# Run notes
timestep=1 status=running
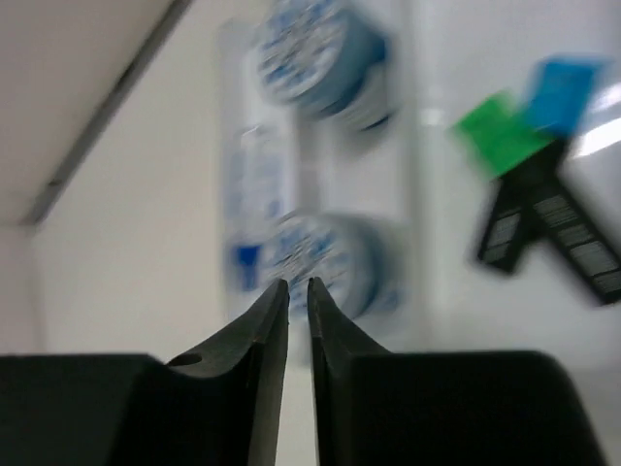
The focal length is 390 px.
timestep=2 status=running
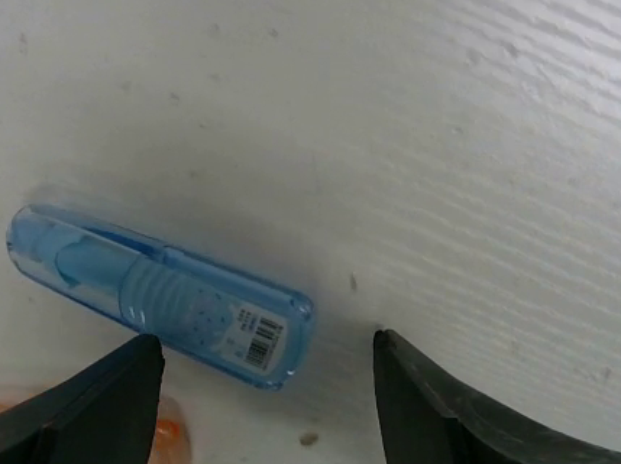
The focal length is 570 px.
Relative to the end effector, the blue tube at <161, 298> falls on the left.
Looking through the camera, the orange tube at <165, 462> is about 16.5 centimeters away.
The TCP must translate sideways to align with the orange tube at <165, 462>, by 3.0 centimeters left.
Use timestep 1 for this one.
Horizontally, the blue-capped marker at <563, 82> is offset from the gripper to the right.
